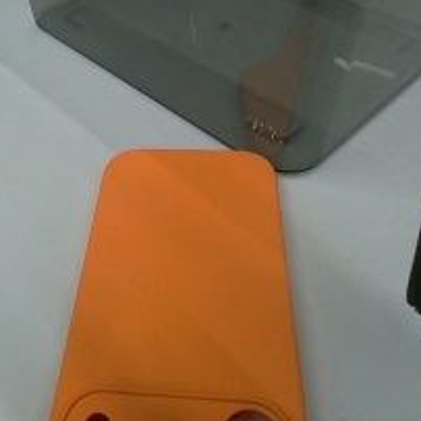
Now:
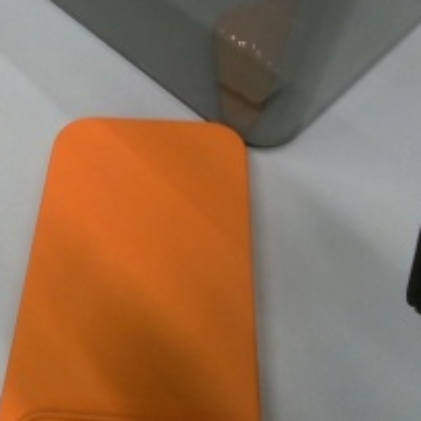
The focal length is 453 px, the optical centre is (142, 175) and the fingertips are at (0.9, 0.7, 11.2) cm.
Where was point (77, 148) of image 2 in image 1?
[125, 173]
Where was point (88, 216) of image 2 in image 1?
[136, 227]
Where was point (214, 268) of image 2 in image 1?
[252, 267]
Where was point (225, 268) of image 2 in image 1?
[262, 268]
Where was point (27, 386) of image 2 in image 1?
[83, 368]
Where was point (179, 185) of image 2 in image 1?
[217, 200]
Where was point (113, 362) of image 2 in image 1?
[161, 346]
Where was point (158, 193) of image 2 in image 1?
[199, 207]
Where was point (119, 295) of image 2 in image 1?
[166, 290]
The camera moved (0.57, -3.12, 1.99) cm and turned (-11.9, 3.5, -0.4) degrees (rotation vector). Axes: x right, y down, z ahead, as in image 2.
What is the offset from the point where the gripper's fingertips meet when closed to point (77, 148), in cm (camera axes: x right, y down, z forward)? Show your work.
In image 1: (125, 173)
Lens distortion: small
Without the rotation = (125, 173) rotated by (11.9, -3.5, 0.4) degrees = (97, 77)
Disparity in y = 77 - 148 = -71 px
Pixels from centre = 77 - 175 = -98 px
Depth = (focal length * move down - pixels from centre * move ahead) / disparity = (453 * (-3.12) - (-98) * 1.99) / (-71) = (-1413.36 - (-195.02)) / (-71) = -1218.34 / (-71) = 17.2 cm
Right of the camera = (x - centre x) * depth / focal length = (77 - 142) * 17.2 / 453 = -2.5 cm
Down from the camera = (y - centre y) * depth / focal length = (148 - 175) * 17.2 / 453 = -1.0 cm
Offset = (right, down, depth) - fingertips = (-2.5, -1.0, 17.2) - (0.9, 0.7, 11.2) = (-3.4, -1.7, 6.0) cm
Is that point where the fingertips would close? no
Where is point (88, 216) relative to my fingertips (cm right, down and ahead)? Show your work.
In image 1: (136, 227)
Lens distortion: small
Without the rotation = (136, 227) rotated by (11.9, -3.5, 0.4) degrees = (108, 132)
Disparity in y = 132 - 216 = -84 px
Pixels from centre = 132 - 175 = -43 px
Depth = (focal length * move down - pixels from centre * move ahead) / disparity = (453 * (-3.12) - (-43) * 1.99) / (-84) = (-1413.36 - (-85.57)) / (-84) = -1327.79 / (-84) = 15.8 cm
Right of the camera = (x - centre x) * depth / focal length = (88 - 142) * 15.8 / 453 = -1.9 cm
Down from the camera = (y - centre y) * depth / focal length = (216 - 175) * 15.8 / 453 = 1.4 cm
Offset = (right, down, depth) - fingertips = (-1.9, 1.4, 15.8) - (0.9, 0.7, 11.2) = (-2.8, 0.7, 4.6) cm
Is that point where the fingertips would close? no
